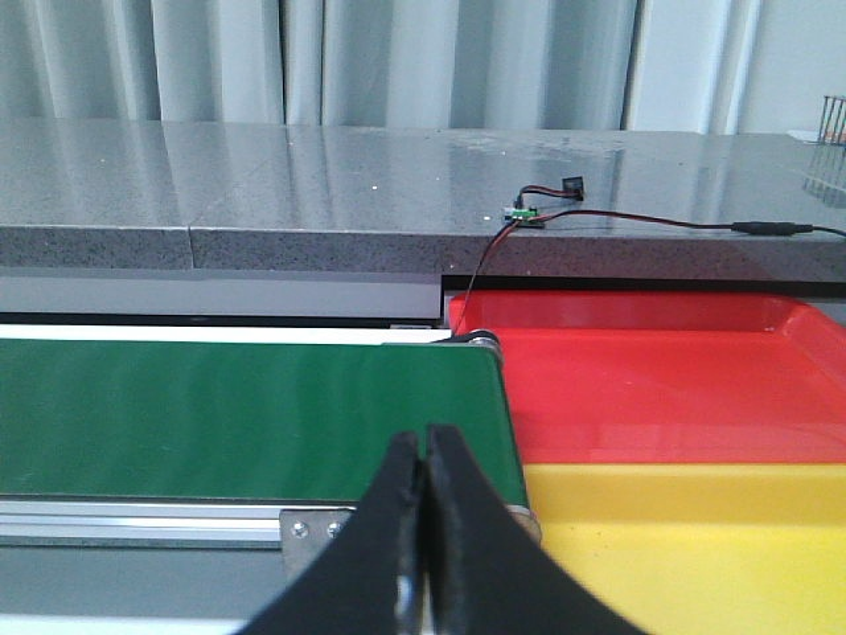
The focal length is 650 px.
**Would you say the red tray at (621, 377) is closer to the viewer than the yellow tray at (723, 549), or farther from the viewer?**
Farther

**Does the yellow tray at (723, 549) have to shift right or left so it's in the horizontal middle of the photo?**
Left

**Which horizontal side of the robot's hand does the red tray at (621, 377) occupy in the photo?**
Right

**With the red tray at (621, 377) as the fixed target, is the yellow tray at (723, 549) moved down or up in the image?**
Up

